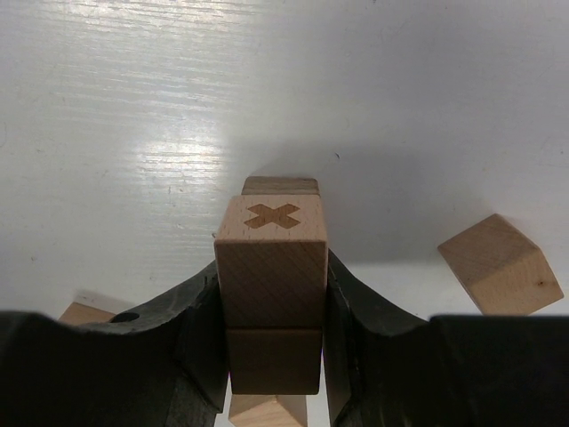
To place the tan block seen at column 500, row 267 at the turned block seen at column 250, row 411, the robot would have to move it horizontally to the left in the image.
Considering only the image's vertical axis, the way the turned block seen at column 250, row 411 lies from the tan block seen at column 500, row 267 is down.
